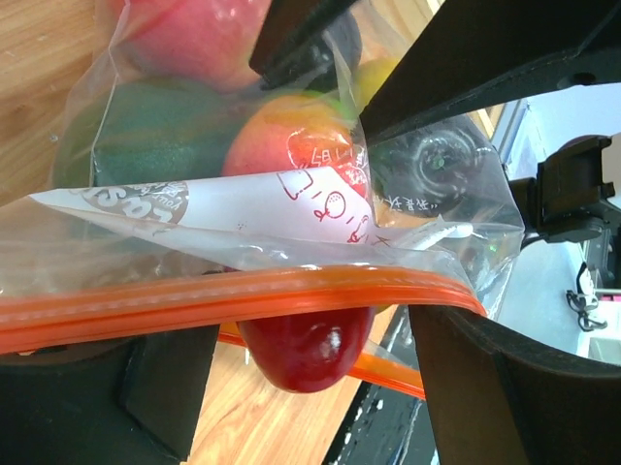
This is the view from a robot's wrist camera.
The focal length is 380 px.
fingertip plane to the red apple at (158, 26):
0.086 meters
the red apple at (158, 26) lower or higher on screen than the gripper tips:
higher
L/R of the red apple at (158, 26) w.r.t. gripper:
left
